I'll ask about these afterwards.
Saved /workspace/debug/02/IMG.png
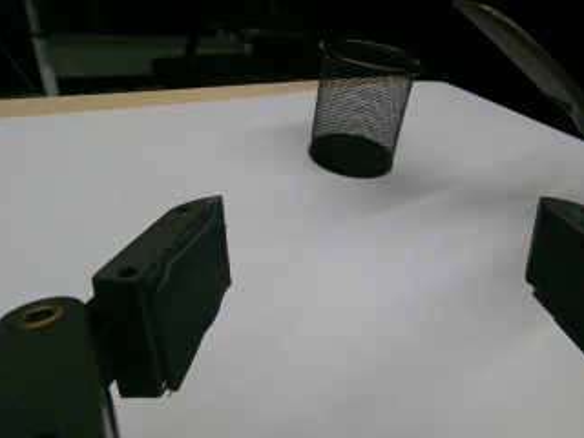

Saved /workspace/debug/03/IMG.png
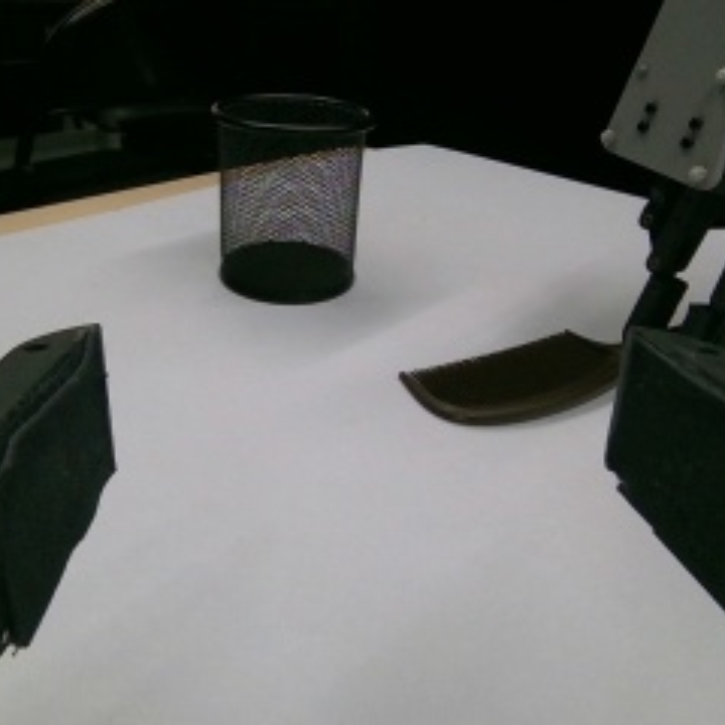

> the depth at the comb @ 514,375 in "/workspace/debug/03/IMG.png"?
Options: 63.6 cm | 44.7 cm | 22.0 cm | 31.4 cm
31.4 cm
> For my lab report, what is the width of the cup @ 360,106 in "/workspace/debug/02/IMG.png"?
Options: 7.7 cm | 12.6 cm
7.7 cm
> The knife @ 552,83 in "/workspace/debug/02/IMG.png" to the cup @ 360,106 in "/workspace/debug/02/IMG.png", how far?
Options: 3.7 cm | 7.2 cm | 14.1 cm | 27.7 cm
14.1 cm
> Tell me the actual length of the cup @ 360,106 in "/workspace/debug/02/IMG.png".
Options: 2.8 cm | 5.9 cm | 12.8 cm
12.8 cm
